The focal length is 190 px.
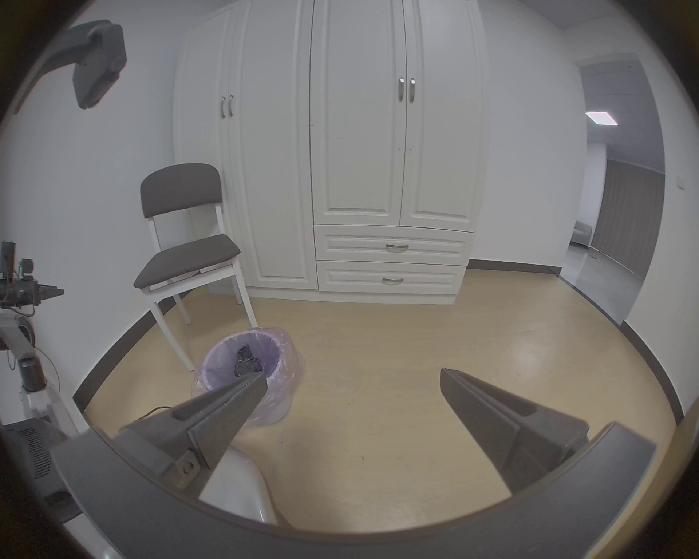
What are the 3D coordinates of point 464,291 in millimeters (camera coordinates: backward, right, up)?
(-1175, 790, -81)

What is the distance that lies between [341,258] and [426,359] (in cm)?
60.5

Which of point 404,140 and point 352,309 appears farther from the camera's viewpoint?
point 352,309

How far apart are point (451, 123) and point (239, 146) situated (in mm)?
944

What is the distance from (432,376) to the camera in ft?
2.121

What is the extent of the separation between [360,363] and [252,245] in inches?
31.27

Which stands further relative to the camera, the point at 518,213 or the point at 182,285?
the point at 518,213

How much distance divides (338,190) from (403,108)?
0.452 metres

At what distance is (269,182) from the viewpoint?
76.9 centimetres

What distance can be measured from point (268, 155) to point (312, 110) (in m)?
0.275

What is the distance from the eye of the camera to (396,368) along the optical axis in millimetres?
690

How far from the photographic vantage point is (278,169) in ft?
2.424

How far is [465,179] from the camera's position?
2.319 ft

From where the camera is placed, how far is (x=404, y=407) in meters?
0.546

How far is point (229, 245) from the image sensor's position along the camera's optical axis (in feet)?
2.110

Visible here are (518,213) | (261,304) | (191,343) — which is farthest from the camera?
(518,213)

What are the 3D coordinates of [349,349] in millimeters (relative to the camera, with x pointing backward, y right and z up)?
(-783, 0, -297)

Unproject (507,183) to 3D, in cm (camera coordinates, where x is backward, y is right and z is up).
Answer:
(-107.5, 120.2, 73.3)

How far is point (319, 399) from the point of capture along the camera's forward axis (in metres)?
0.578

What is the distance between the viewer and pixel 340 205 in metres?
0.812

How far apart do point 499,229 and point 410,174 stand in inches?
43.64

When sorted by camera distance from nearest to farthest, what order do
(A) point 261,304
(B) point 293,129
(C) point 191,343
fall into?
(B) point 293,129 < (C) point 191,343 < (A) point 261,304

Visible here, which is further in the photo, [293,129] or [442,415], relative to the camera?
[293,129]
